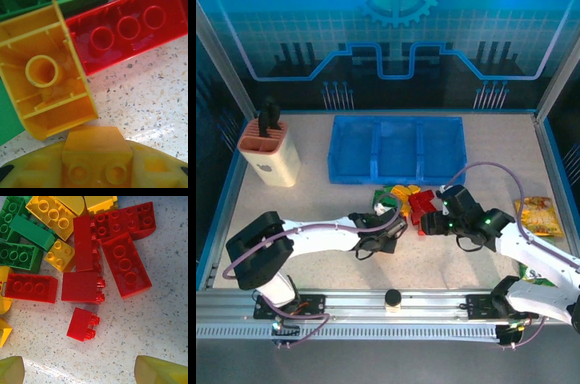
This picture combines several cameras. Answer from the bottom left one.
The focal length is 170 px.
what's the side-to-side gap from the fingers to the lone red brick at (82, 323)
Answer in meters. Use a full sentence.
Measured sideways from the fingers, the position of the lone red brick at (82, 323) is 0.005 m to the right.
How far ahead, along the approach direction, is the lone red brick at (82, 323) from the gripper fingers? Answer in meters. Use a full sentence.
In the pointing direction, the distance still to close between the jaws and the lone red brick at (82, 323) is 0.078 m.
